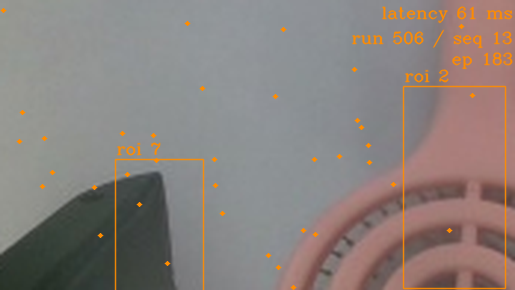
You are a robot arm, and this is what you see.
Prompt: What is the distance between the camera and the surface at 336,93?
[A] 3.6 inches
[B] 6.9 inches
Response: B

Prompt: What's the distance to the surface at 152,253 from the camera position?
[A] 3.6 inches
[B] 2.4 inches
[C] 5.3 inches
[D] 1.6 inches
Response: A

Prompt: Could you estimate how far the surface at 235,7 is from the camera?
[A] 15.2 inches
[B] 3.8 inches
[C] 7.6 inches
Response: C

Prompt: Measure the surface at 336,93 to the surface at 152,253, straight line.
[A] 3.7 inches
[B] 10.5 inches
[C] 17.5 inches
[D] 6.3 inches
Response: A

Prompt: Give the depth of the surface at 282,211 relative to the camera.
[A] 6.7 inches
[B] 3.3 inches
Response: A

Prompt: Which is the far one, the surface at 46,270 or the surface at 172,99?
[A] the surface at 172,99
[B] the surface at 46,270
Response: A

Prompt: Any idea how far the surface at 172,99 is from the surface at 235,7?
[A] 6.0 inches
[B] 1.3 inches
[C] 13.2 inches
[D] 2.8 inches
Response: B

